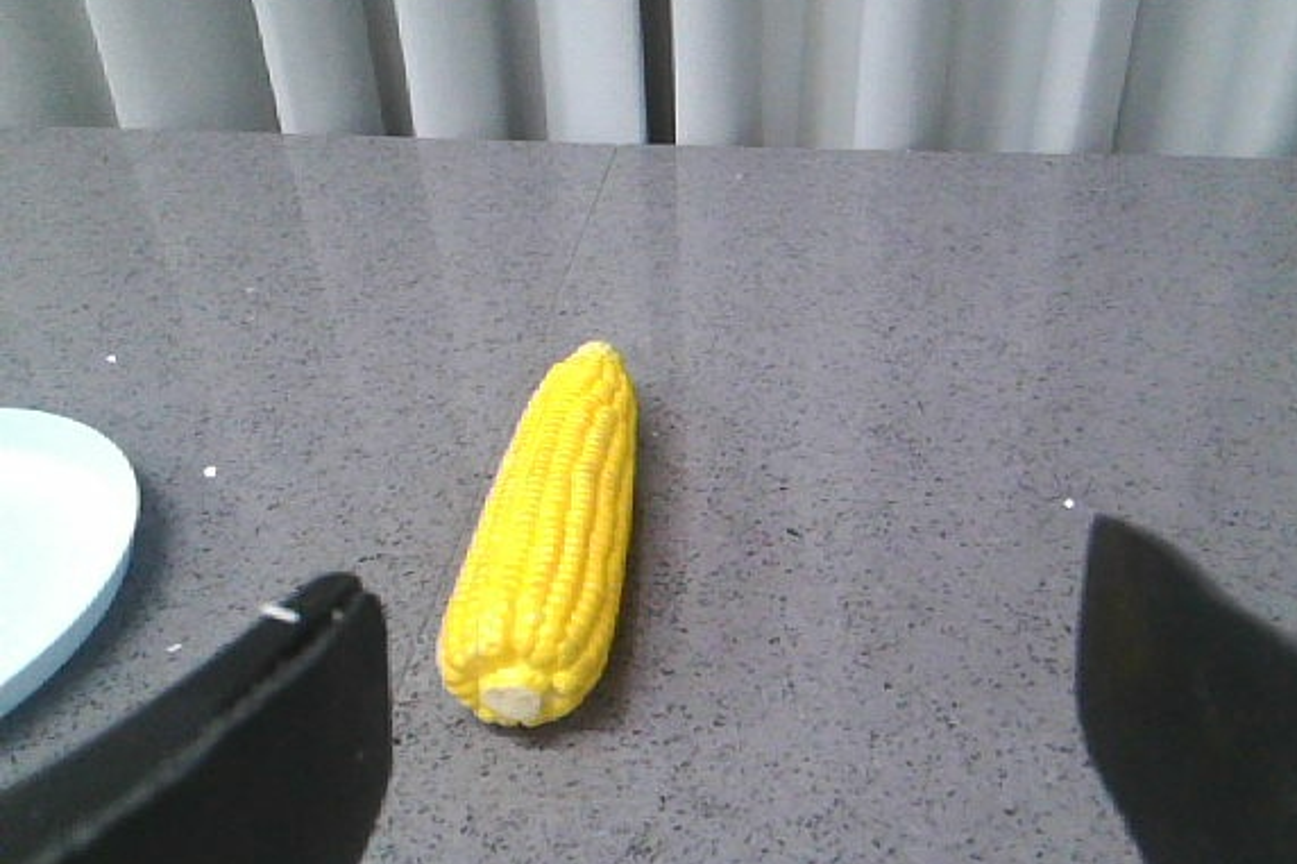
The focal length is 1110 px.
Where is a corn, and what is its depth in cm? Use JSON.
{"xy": [527, 636], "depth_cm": 32.2}
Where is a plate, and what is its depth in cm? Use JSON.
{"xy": [69, 484], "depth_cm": 42.6}
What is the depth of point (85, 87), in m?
0.763
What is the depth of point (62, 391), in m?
0.495
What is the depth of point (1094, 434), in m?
0.465
